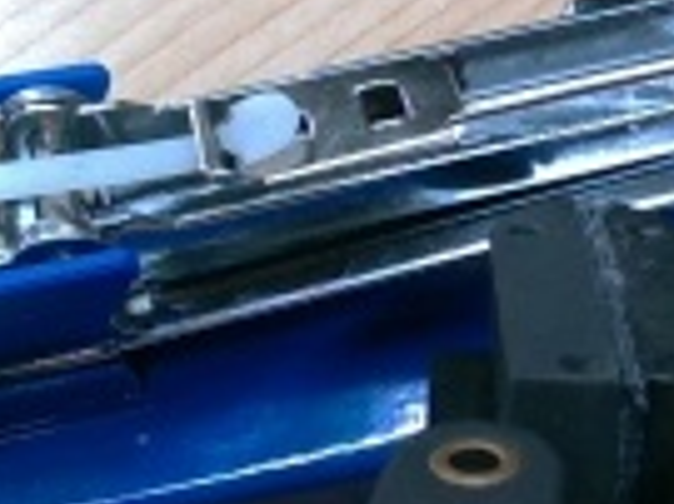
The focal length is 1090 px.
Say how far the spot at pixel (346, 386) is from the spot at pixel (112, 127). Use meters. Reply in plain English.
Estimated: 0.034 metres.
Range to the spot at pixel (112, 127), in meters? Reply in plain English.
About 0.107 metres.
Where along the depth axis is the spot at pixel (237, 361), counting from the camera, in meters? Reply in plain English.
0.113 metres, roughly.
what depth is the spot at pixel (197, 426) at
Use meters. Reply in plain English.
About 0.110 metres from the camera.
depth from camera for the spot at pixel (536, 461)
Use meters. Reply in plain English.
Close to 0.070 metres.
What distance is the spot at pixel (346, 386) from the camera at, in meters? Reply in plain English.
The spot at pixel (346, 386) sits about 0.111 metres away.
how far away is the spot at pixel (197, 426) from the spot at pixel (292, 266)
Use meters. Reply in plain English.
~0.019 metres
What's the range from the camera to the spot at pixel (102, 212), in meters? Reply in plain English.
Close to 0.101 metres.
